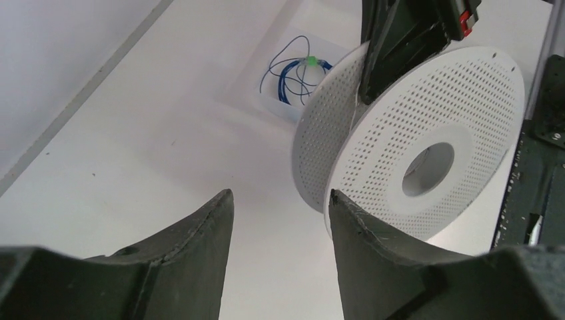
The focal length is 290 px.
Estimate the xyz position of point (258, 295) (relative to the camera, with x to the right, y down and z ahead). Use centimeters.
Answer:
(-3.7, 19.1, 40.5)

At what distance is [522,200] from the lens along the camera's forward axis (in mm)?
468

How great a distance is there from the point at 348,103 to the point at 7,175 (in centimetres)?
52.6

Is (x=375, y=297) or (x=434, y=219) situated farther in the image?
(x=434, y=219)

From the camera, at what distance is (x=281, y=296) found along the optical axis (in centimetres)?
40.6

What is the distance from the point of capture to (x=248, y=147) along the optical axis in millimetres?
476

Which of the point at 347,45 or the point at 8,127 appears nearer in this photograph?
the point at 8,127

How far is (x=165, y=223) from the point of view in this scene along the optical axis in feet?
1.41

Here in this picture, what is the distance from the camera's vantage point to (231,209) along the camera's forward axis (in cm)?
13.7

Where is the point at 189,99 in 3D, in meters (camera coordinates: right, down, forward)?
(-0.165, -0.107, 0.499)

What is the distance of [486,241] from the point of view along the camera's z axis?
0.45 m

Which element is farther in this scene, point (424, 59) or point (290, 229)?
point (290, 229)

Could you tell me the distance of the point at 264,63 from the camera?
1.737 ft

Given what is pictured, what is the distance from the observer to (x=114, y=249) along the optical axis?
0.41m

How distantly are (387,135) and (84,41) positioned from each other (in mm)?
510

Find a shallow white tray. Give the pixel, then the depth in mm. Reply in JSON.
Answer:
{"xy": [276, 107], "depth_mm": 500}

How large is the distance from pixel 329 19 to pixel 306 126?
42.1 centimetres

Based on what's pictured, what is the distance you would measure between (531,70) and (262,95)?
528 millimetres
